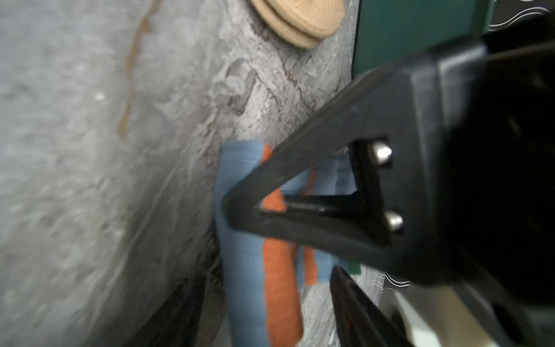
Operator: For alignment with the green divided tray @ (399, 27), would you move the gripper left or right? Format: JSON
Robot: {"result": "right"}
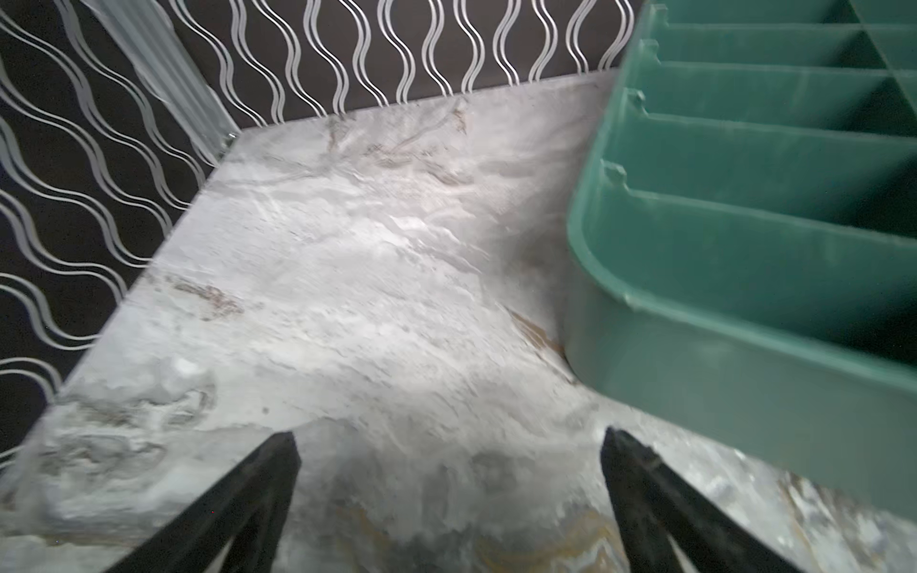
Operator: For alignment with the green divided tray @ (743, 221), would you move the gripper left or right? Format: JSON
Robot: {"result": "right"}
